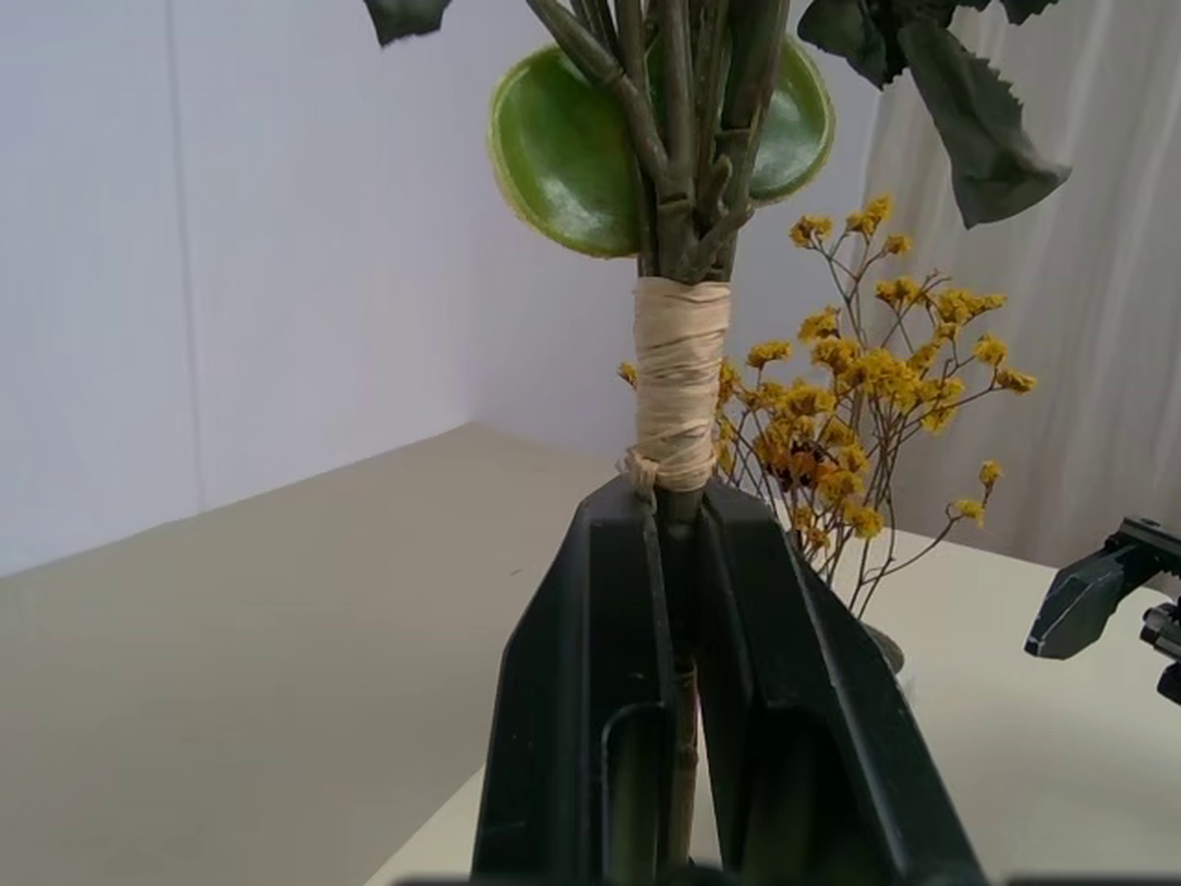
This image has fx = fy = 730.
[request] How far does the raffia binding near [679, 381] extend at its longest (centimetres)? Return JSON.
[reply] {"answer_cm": 2.4}
